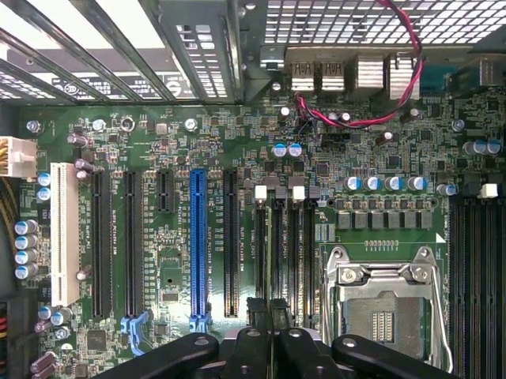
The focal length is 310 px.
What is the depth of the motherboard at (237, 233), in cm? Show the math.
Actual size: about 26.4 cm
Opposite edges: (37, 238), (449, 229)
Size in pixels = sqrt((449 - 37)^2 + (238 - 229)^2) = 412 px
Depth = focal length * actual size / size in pixels = 310 * 26.4 / 412 = 19.9 cm
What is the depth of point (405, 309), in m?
0.196
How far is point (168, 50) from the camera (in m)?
0.123
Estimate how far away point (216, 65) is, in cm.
13.7
